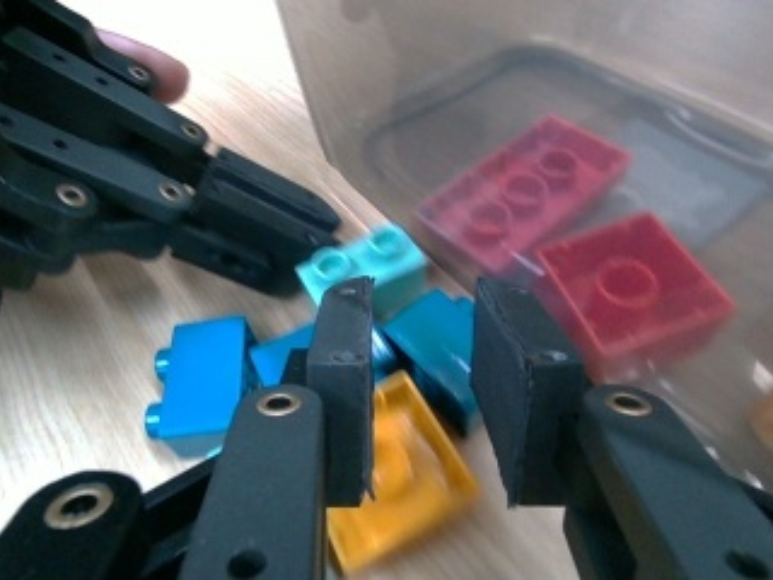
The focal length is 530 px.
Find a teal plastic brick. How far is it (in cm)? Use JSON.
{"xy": [382, 257], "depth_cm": 13.6}
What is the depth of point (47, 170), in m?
0.109
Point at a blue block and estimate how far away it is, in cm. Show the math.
Position in the image: (201, 368)
Endpoints: (165, 440), (238, 317)
Size in pixels = √((238 - 165)² + (440 - 317)²) = 143 px
True size ≈ 3.4 cm
Depth = focal length · true size / size in pixels = 530 · 3.4 / 143 = 12.6 cm
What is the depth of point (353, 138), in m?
0.200
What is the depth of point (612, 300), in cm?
11.7
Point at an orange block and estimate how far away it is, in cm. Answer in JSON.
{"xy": [426, 484], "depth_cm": 11.1}
